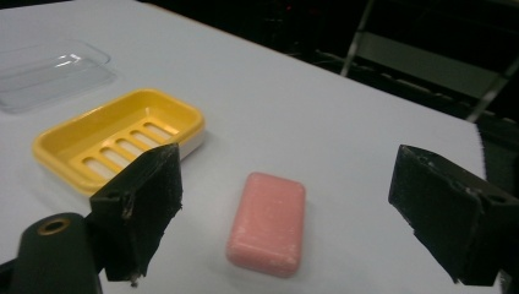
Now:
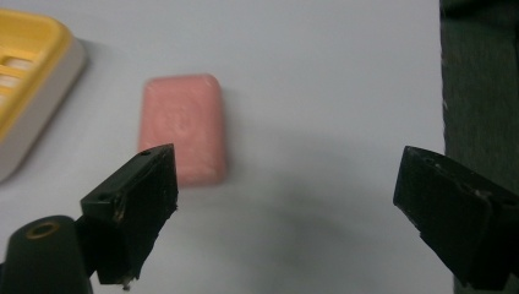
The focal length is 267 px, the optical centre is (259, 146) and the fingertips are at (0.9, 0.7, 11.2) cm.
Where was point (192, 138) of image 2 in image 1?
[281, 230]
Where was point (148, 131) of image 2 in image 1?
[245, 215]
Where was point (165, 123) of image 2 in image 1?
[261, 211]
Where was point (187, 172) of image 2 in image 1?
[273, 255]
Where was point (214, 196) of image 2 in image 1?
[279, 288]
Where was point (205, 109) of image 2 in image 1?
[295, 209]
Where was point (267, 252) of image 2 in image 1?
out of view
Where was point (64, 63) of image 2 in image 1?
[193, 141]
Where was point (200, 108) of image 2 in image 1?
[291, 207]
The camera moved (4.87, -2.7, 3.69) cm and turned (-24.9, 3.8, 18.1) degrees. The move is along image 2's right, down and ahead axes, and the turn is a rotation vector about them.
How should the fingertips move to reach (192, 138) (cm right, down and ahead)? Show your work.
Same point in image 1: (281, 230)
Lens distortion: small
Corrected for the turn = (281, 230) rotated by (24.9, -3.8, -18.1) degrees = (269, 105)
Disparity in x = 269 - 192 = 77 px
Pixels from centre = 269 - 259 = 10 px
Depth = (focal length * move right - pixels from centre * move ahead) / disparity = (267 * 4.87 - 10 * 3.69) / 77 = (1300.29 - 36.9) / 77 = 1263.39 / 77 = 16.4 cm
Right of the camera = (x - centre x) * depth / focal length = (192 - 259) * 16.4 / 267 = -4.1 cm
Down from the camera = (y - centre y) * depth / focal length = (138 - 146) * 16.4 / 267 = -0.5 cm
From the fingertips = (right, down, depth) - fingertips = (-4.1, -0.5, 16.4) - (0.9, 0.7, 11.2) = (-5.0, -1.2, 5.2) cm
Would the fingertips close on that exact spot? no
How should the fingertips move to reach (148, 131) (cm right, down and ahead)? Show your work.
Same point in image 1: (245, 215)
Lens distortion: small
Corrected for the turn = (245, 215) rotated by (24.9, -3.8, -18.1) degrees = (231, 103)
Disparity in x = 231 - 148 = 83 px
Pixels from centre = 231 - 259 = -28 px
Depth = (focal length * move right - pixels from centre * move ahead) / disparity = (267 * 4.87 - (-28) * 3.69) / 83 = (1300.29 - (-103.32)) / 83 = 1403.61 / 83 = 16.9 cm
Right of the camera = (x - centre x) * depth / focal length = (148 - 259) * 16.9 / 267 = -7.0 cm
Down from the camera = (y - centre y) * depth / focal length = (131 - 146) * 16.9 / 267 = -0.9 cm
From the fingertips = (right, down, depth) - fingertips = (-7.0, -0.9, 16.9) - (0.9, 0.7, 11.2) = (-7.9, -1.6, 5.7) cm
Would the fingertips close on that exact spot? no
